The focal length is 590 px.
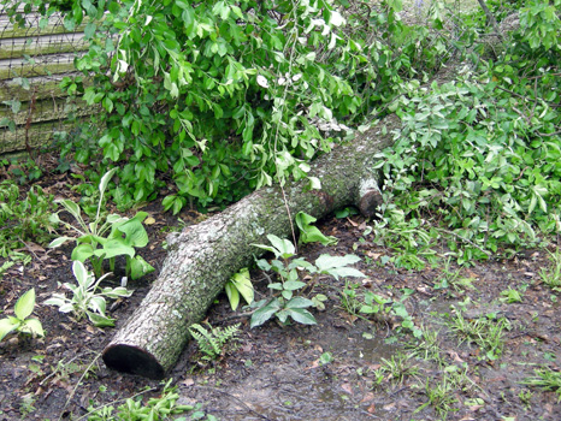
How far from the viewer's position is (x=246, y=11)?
4.28 metres

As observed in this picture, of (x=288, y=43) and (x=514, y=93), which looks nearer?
(x=288, y=43)

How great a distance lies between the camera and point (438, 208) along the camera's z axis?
14.7 feet

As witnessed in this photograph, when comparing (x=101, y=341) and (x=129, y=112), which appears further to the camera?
(x=129, y=112)

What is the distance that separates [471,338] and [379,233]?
1063 mm

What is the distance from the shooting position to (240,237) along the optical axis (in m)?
3.75

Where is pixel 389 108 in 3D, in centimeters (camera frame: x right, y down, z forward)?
(88, -83, 486)

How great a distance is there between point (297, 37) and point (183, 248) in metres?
1.60

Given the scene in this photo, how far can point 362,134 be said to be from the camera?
4874mm

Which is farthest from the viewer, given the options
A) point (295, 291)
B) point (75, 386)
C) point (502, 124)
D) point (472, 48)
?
point (472, 48)

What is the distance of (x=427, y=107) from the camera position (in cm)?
461

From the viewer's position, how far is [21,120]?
17.1 feet

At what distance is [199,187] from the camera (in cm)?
422

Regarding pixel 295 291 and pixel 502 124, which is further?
pixel 502 124

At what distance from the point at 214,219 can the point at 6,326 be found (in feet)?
4.59

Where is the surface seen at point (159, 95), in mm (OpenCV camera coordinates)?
(-819, -778, 3942)

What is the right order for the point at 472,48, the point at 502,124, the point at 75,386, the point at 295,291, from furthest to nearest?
the point at 472,48
the point at 502,124
the point at 295,291
the point at 75,386

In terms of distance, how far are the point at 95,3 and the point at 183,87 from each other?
2.97 feet

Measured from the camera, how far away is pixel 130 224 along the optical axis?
3.73 meters

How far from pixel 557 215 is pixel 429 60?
1930 mm

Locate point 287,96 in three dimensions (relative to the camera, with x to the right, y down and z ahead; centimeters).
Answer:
(4, -79, 408)

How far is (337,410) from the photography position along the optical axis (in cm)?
298

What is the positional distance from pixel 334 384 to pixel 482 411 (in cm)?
72
